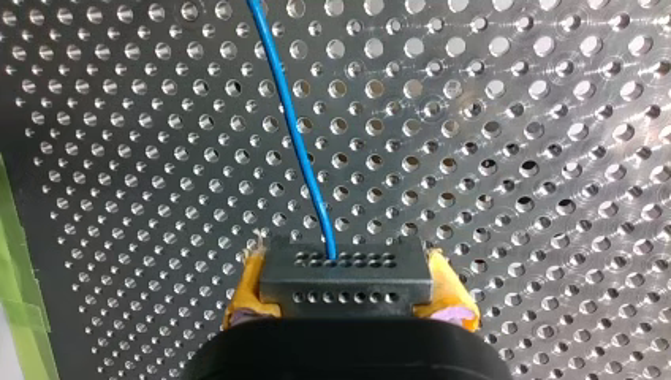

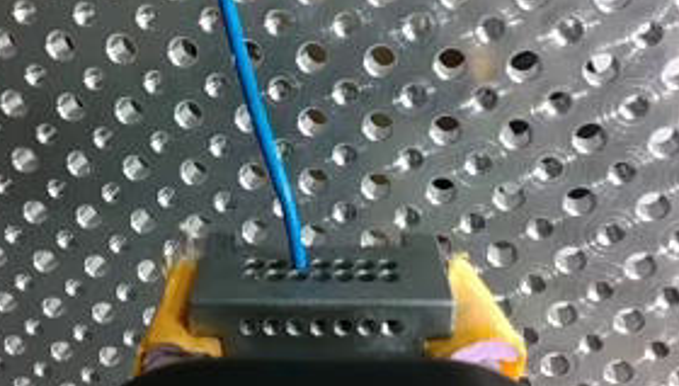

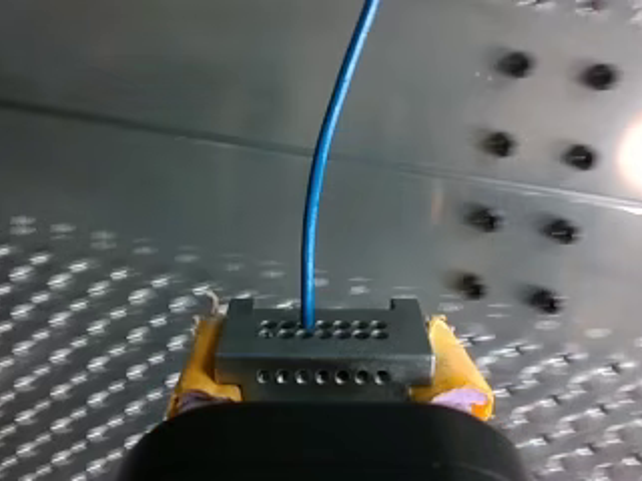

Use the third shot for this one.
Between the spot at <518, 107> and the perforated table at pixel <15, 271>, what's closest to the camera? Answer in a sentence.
The spot at <518, 107> sits closer.
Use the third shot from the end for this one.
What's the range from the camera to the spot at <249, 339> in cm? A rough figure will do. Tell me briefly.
About 8 cm.
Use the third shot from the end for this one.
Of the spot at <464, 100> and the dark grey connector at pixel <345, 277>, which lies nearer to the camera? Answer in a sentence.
The closer one is the dark grey connector at pixel <345, 277>.
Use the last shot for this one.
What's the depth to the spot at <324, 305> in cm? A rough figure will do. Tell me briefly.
Roughly 27 cm from the viewpoint.
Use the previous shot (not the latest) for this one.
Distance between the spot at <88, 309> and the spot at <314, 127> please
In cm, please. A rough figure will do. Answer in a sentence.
They're about 12 cm apart.
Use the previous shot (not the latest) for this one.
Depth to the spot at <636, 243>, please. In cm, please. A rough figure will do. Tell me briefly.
Depth: 22 cm.
